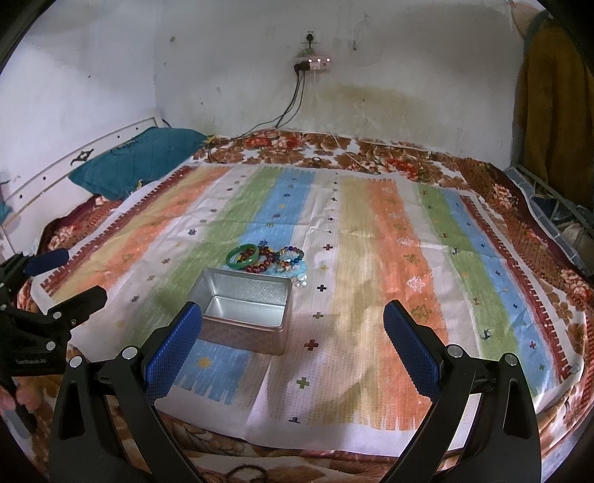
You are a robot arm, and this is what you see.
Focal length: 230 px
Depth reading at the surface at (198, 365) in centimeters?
26.6

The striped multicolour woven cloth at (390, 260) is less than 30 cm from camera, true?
No.

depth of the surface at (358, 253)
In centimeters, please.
46.8

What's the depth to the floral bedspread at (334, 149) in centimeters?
97.9

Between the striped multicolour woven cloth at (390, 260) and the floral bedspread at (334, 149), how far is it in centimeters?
70.3

